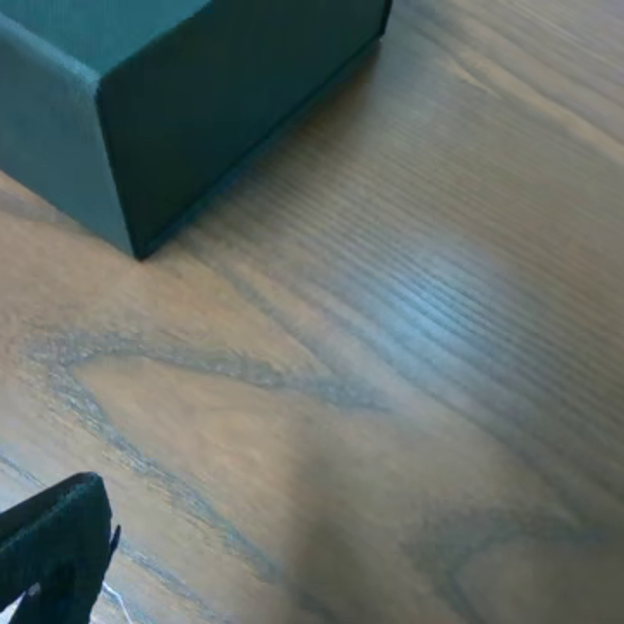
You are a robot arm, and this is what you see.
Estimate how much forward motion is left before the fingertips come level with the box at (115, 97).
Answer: 8.3 cm
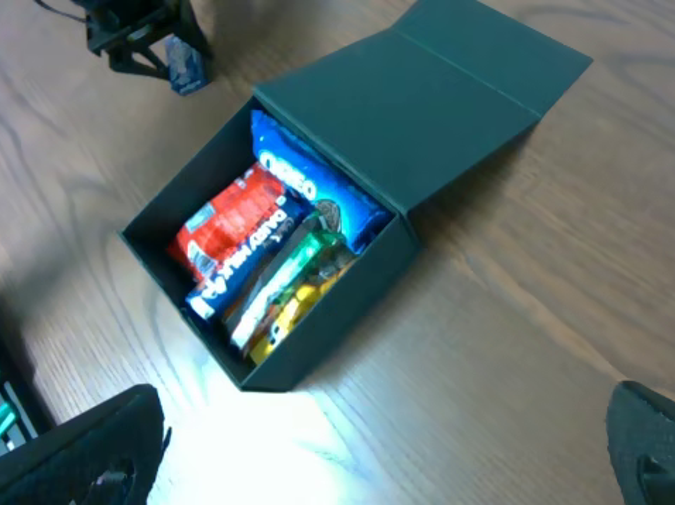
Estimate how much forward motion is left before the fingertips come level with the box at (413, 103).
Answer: 37.1 cm
